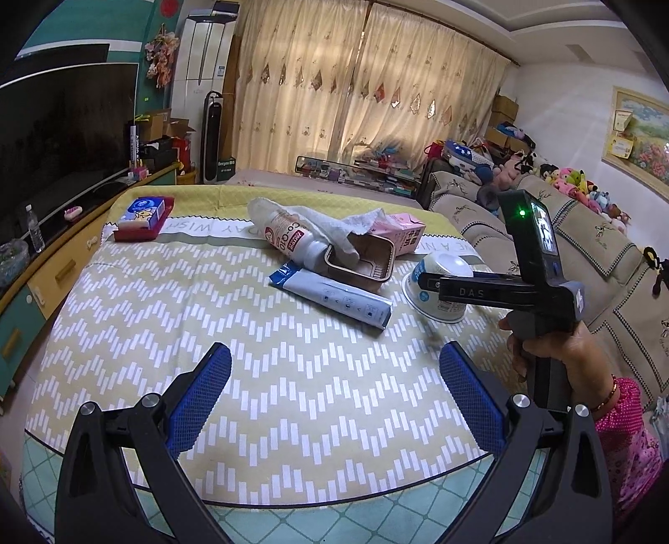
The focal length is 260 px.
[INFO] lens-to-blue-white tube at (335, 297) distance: 25 cm
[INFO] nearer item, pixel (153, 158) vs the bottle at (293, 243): The bottle at (293, 243)
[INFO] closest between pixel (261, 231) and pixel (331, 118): Pixel (261, 231)
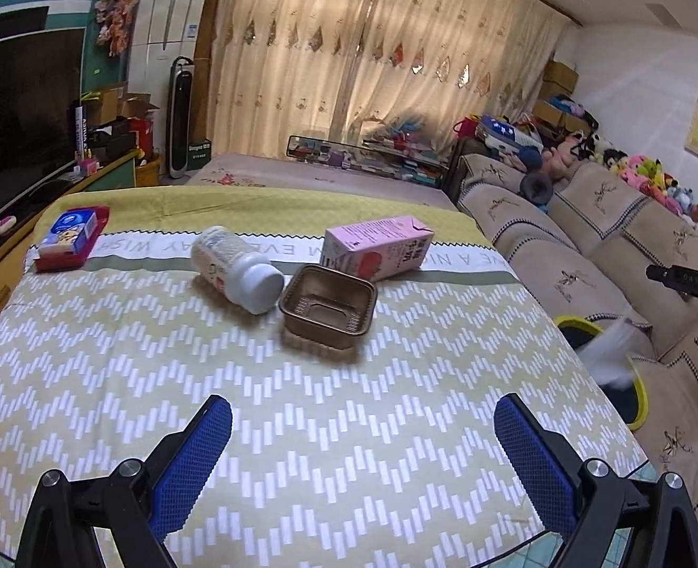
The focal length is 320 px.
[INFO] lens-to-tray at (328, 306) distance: 29 cm
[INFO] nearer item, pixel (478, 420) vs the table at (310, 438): The table at (310, 438)
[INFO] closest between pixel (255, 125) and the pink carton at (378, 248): The pink carton at (378, 248)
